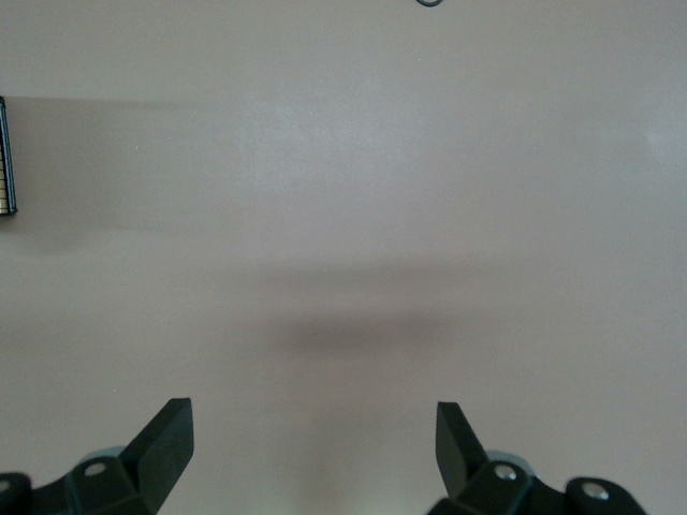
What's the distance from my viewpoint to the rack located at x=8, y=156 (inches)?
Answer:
22.1 in
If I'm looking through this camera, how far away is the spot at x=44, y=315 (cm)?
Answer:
59.8 cm
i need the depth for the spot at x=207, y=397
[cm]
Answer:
62.2 cm
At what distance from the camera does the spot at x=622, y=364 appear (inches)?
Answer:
24.7 in
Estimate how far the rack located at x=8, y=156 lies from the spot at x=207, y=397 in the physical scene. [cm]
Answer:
43.5 cm
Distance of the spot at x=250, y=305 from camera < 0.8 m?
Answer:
Yep
